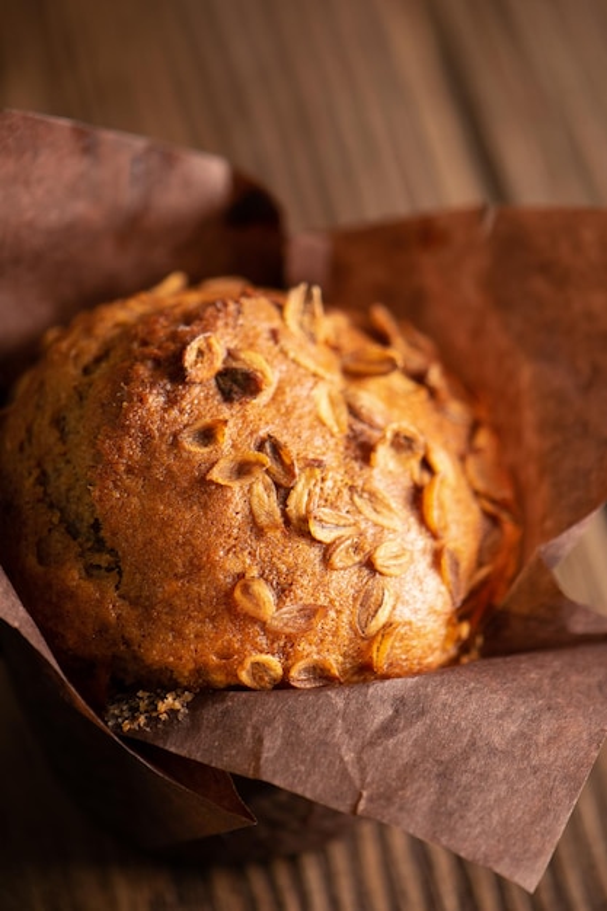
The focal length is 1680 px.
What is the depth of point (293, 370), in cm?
25.9
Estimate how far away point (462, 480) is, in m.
0.268
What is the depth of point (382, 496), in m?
0.252
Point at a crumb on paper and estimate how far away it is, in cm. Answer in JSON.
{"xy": [146, 709], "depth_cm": 24.2}
